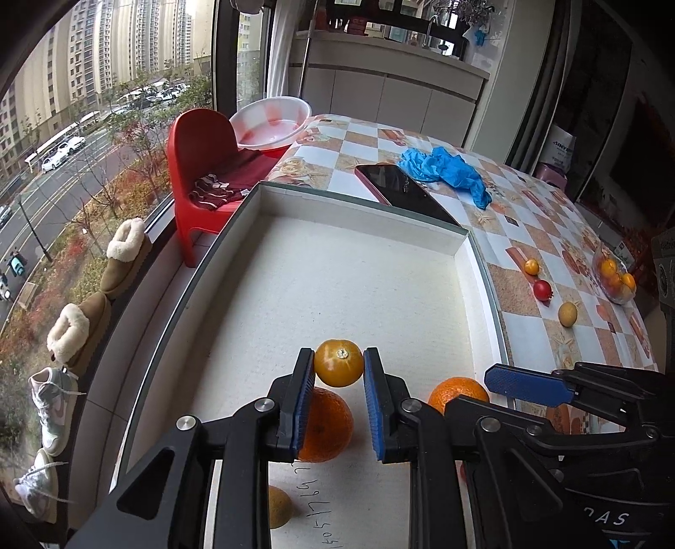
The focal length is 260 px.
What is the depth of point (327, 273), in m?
0.21
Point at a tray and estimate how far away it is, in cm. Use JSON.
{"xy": [303, 267], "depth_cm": 20.7}
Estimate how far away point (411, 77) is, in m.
1.08
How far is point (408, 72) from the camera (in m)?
1.06
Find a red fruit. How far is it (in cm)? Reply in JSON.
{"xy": [542, 290], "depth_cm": 22.4}
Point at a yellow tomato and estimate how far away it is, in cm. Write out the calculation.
Position in the image: (338, 359)
Edge pixels: (338, 339), (338, 387)
Span in the image = 387 − 339 = 48 px
Real span ≈ 2.1 cm
Distance = focal length × real span ÷ span in the image = 260 × 2.1 ÷ 48 = 11.4 cm
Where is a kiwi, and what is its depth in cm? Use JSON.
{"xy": [279, 502], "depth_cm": 8.8}
